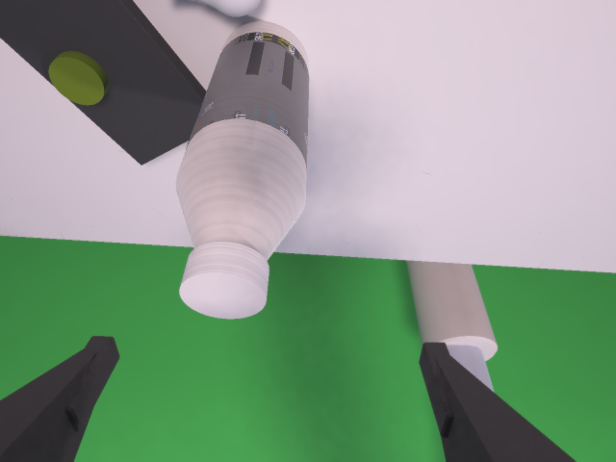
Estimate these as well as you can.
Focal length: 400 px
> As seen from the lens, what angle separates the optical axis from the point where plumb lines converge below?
Approx. 48 degrees.
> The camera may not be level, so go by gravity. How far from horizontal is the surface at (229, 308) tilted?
Approx. 0 degrees.
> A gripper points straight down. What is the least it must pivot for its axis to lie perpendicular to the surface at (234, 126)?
Approx. 90 degrees.
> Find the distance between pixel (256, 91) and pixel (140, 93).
Approx. 5 inches.
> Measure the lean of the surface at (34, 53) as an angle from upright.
Approx. 90 degrees.
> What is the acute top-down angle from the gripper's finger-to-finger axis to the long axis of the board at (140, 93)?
Approx. 59 degrees.
